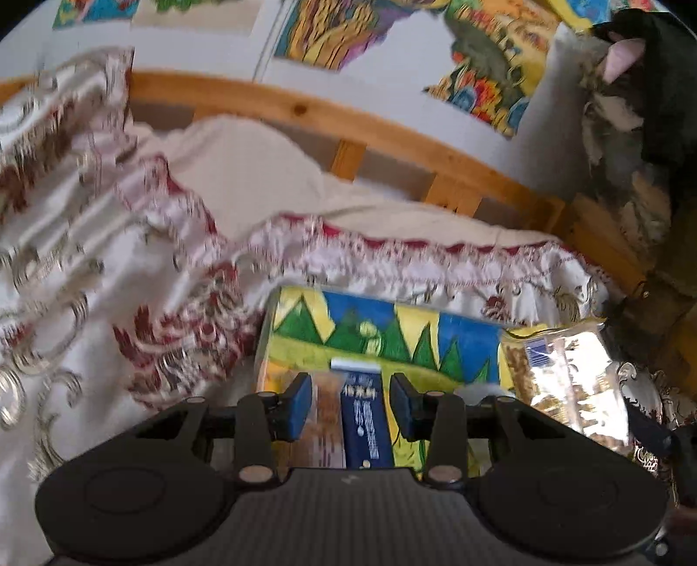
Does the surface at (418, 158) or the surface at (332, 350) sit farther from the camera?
Looks like the surface at (418, 158).

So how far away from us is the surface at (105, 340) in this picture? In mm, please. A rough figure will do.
The camera is 179 mm from the surface at (105, 340).

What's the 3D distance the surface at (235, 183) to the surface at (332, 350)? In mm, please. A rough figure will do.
Just about 273 mm.

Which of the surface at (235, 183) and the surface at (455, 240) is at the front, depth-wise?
The surface at (235, 183), I think.

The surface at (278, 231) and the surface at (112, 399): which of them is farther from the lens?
The surface at (278, 231) lies farther out.

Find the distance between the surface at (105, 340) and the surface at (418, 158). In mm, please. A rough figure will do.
About 560 mm.

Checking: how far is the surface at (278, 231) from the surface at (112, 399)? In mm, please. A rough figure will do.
Just about 270 mm.

